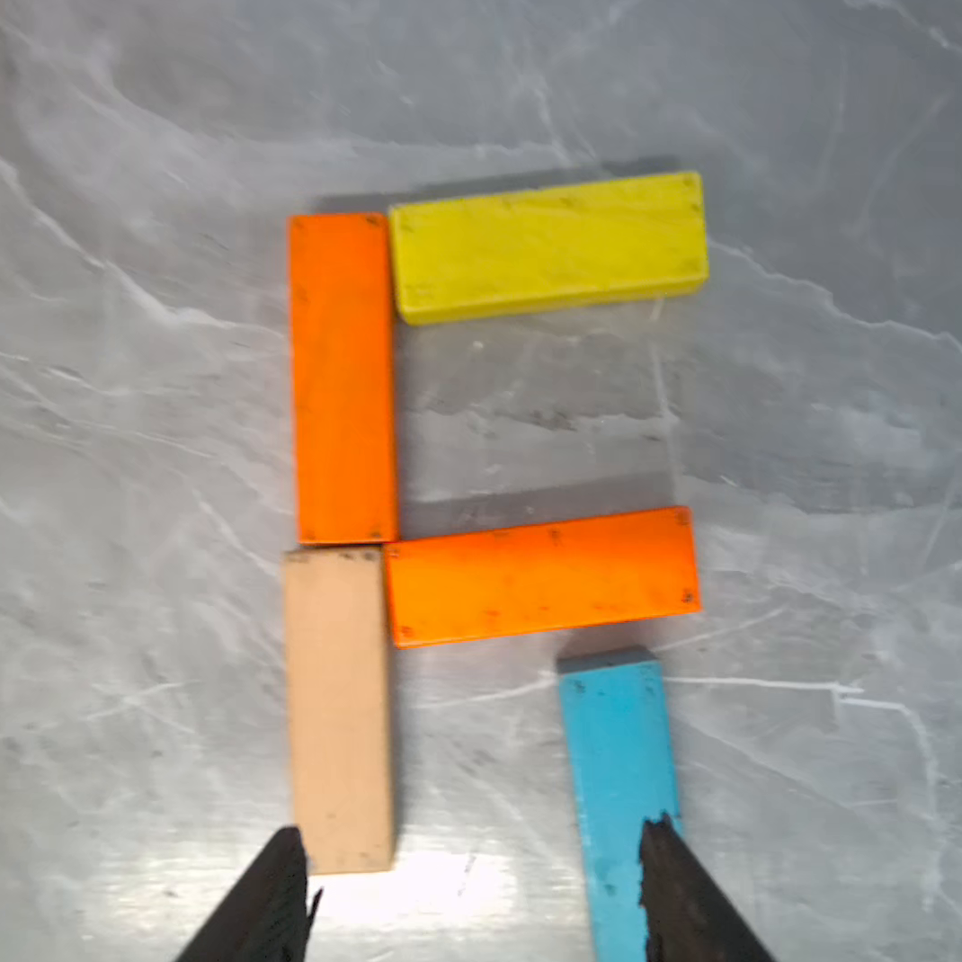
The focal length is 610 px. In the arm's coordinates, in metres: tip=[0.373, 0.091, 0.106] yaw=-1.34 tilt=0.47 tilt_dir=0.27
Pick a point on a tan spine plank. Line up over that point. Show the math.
Tan spine plank: pixel (338, 708)
Going straight down, the gripper lands at: (487, 688)
Error right in the picture ≈ -0.044 m
Error up in the picture ≈ -0.002 m
Picture right, in the arm's axes = (cos(yaw), sin(yaw)) = (cos(-1.34), sin(-1.34)) = (0.229, -0.973)
Picture up, in the arm's axes = (-sin(yaw), cos(yaw)) = (0.973, 0.229)
Move = error right * picture right + error up * picture up = -0.044 * (0.229, -0.973) + (-0.002) * (0.973, 0.229) = (-0.012, 0.042) m
Goal = tip + move = (0.373, 0.091) + (-0.012, 0.042) = (0.361, 0.133) m
Length of the move = sqrt((-0.012)^2 + 0.042^2) = 0.044 m
Lined up already (within 0.02 m)? 0.044 >= 0.02, so no
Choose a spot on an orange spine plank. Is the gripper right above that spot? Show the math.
Orange spine plank: pixel (341, 380)
Going straight down, the gripper lands at: (487, 688)
Error right in the picture ≈ -0.043 m
Error up in the picture ≈ 0.088 m
Picture right, in the arm's axes = (cos(yaw), sin(yaw)) = (cos(-1.34), sin(-1.34)) = (0.229, -0.973)
Picture up, in the arm's axes = (-sin(yaw), cos(yaw)) = (0.973, 0.229)
Move = error right * picture right + error up * picture up = -0.043 * (0.229, -0.973) + 0.088 * (0.973, 0.229) = (0.076, 0.062) m
Goal = tip + move = (0.373, 0.091) + (0.076, 0.062) = (0.449, 0.153) m
Length of the move = sqrt(0.076^2 + 0.062^2) = 0.098 m
Lined up (within 0.02 m)? 0.098 >= 0.02, so no
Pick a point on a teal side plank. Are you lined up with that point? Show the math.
Teal side plank: pixel (612, 755)
Going straight down, the gripper lands at: (487, 688)
Error right in the picture ≈ 0.038 m
Error up in the picture ≈ -0.014 m
Picture right, in the arm's axes = (cos(yaw), sin(yaw)) = (cos(-1.34), sin(-1.34)) = (0.229, -0.973)
Picture up, in the arm's axes = (-sin(yaw), cos(yaw)) = (0.973, 0.229)
Move = error right * picture right + error up * picture up = 0.038 * (0.229, -0.973) + (-0.014) * (0.973, 0.229) = (-0.005, -0.040) m
Goal = tip + move = (0.373, 0.091) + (-0.005, -0.040) = (0.368, 0.051) m
Length of the move = sqrt((-0.005)^2 + (-0.040)^2) = 0.040 m
Lined up (within 0.02 m)? 0.040 >= 0.02, so no
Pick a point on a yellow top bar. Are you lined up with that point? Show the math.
Yellow top bar: pixel (547, 244)
Going straight down, the gripper lands at: (487, 688)
Error right in the picture ≈ 0.017 m
Error up in the picture ≈ 0.124 m
Picture right, in the arm's axes = (cos(yaw), sin(yaw)) = (cos(-1.34), sin(-1.34)) = (0.229, -0.973)
Picture up, in the arm's axes = (-sin(yaw), cos(yaw)) = (0.973, 0.229)
Move = error right * picture right + error up * picture up = 0.017 * (0.229, -0.973) + 0.124 * (0.973, 0.229) = (0.125, 0.012) m
Goal = tip + move = (0.373, 0.091) + (0.125, 0.012) = (0.498, 0.103) m
Length of the move = sqrt(0.125^2 + 0.012^2) = 0.126 m
Lined up (within 0.02 m)? 0.126 >= 0.02, so no
